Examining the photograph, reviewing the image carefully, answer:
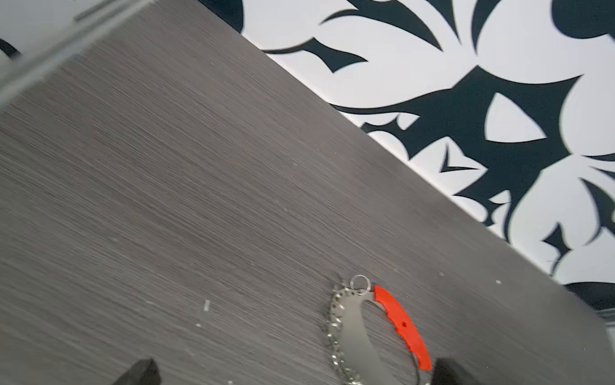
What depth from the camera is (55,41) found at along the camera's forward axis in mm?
364

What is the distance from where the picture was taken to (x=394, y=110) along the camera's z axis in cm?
55.4

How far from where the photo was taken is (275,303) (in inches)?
12.53

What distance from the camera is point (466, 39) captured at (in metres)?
0.457

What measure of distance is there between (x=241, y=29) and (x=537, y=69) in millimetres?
463

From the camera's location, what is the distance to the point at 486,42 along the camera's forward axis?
17.88 inches

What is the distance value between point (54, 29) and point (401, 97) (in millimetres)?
513

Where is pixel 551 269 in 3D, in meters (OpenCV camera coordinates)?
(0.570, 0.170, 0.725)

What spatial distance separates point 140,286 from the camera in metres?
0.258

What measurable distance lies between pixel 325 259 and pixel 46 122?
325mm

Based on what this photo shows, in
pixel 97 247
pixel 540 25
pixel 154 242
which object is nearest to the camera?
pixel 97 247

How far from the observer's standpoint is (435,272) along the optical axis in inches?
18.99

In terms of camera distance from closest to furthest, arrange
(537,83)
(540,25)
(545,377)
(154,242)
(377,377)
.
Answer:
(154,242)
(377,377)
(540,25)
(537,83)
(545,377)

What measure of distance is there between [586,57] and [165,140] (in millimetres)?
564

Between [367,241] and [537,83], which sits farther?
[537,83]

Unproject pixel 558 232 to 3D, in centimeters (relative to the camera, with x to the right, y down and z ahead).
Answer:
(52.1, 8.0, 65.0)

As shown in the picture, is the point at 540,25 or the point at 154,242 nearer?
the point at 154,242

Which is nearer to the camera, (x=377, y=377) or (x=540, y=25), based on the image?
(x=377, y=377)

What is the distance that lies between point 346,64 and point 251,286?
38.0 cm

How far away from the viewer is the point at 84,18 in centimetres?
40.4

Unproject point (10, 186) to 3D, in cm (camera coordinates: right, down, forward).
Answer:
(-25.2, -0.5, 24.0)

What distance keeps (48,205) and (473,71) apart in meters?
0.564

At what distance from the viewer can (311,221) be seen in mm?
395
